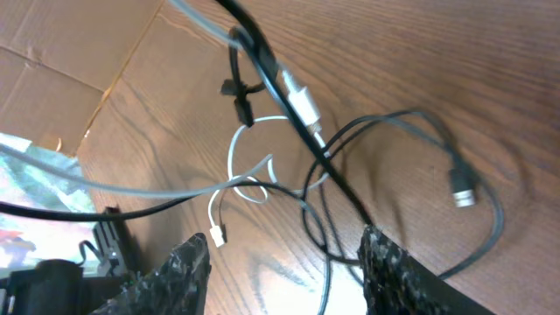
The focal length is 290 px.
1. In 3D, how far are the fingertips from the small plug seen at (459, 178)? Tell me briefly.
22.1 cm away.
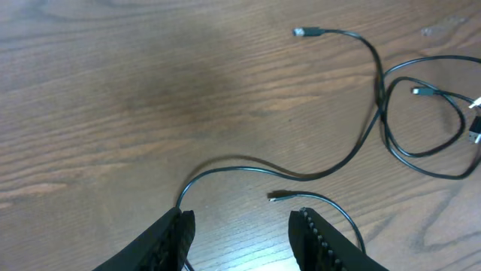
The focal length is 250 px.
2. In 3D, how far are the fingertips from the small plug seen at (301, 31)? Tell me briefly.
34.0 cm away.
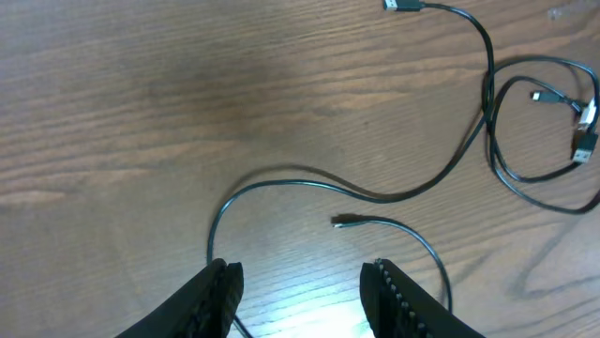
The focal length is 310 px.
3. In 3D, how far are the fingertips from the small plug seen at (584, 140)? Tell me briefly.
39.2 cm away.
